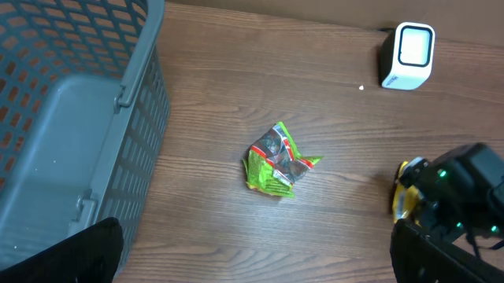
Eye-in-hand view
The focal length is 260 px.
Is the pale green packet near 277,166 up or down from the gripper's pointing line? Down.
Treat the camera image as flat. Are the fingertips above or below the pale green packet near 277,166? Below.
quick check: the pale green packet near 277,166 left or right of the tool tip right
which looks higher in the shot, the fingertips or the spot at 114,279 The fingertips.
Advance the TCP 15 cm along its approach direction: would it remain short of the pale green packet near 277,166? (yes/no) Yes.
